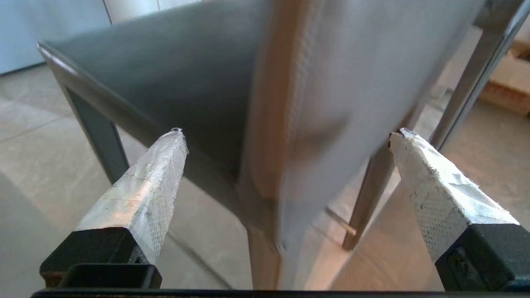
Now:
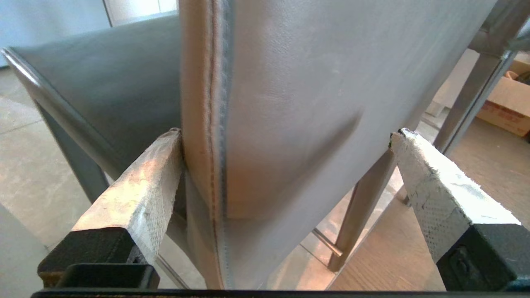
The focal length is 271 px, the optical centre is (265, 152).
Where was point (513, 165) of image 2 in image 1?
[517, 143]
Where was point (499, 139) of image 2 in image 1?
[503, 119]
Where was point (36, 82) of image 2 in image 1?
[73, 71]
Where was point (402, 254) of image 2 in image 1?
[413, 232]
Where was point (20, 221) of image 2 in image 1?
[43, 218]
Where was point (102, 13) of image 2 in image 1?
[103, 14]
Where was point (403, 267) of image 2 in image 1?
[414, 244]
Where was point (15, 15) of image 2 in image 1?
[19, 19]
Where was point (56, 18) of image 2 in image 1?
[59, 20]
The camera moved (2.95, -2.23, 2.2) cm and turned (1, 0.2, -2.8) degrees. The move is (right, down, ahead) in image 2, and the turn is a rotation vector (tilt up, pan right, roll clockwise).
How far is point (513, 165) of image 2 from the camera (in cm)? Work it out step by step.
Match in image 1: (517, 143)
Lens distortion: small
With the camera's turn undone = (517, 143) rotated by (-1, -0.2, 2.8) degrees = (515, 160)
Parallax in y = 160 - 165 = -5 px, too small to triangulate
Estimated depth: about 118.2 cm
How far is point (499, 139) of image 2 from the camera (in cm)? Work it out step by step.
Match in image 1: (503, 119)
Lens distortion: small
With the camera's turn undone = (503, 119) rotated by (-1, -0.2, 2.8) degrees = (502, 135)
Parallax in y = 135 - 139 = -4 px, too small to triangulate
Estimated depth: about 132.1 cm
